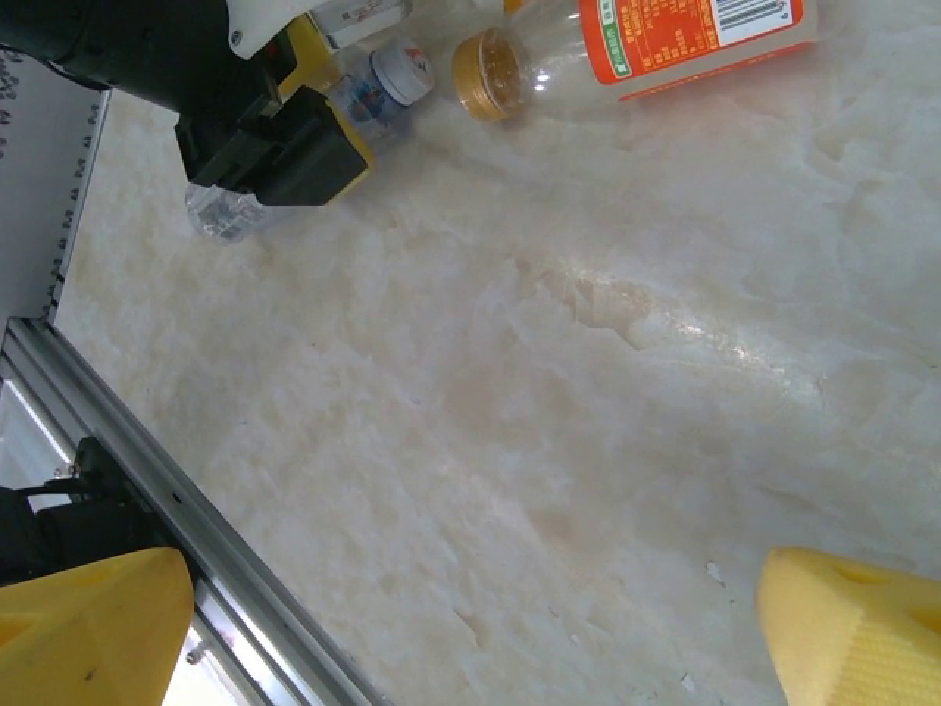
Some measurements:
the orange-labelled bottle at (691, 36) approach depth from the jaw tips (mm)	175
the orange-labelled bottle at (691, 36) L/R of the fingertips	right
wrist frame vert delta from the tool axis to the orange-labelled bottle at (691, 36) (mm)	88 up
